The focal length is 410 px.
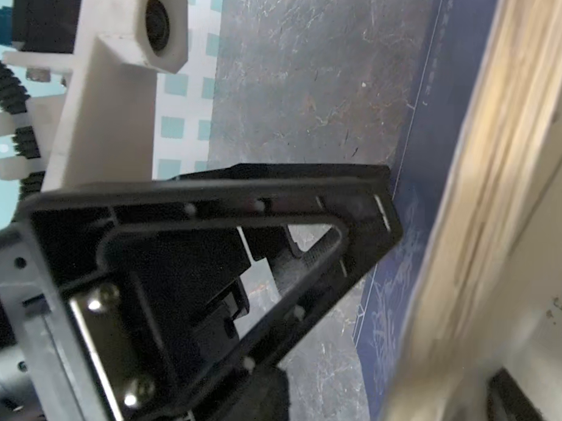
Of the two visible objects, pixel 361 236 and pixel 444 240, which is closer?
pixel 444 240

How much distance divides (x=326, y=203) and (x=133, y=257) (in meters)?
0.047

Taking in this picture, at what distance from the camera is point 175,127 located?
650 mm

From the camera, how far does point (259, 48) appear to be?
0.395m

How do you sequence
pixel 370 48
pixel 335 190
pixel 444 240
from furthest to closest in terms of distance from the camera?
pixel 370 48, pixel 335 190, pixel 444 240

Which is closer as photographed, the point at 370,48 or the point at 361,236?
the point at 361,236

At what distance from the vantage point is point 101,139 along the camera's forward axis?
160 millimetres

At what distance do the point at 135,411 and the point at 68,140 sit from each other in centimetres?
8.5

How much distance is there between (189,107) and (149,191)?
566mm

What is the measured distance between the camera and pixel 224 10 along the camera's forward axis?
1.690ft

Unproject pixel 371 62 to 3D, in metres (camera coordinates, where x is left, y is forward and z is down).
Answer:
(-0.049, 0.213, -0.076)

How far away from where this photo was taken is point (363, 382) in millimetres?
225

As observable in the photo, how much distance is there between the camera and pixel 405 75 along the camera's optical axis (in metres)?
0.184

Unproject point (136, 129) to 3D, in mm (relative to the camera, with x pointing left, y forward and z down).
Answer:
(52, 173, -30)

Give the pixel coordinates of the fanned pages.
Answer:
(506, 130)

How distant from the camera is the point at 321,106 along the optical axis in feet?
0.890

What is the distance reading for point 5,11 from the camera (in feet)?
0.554
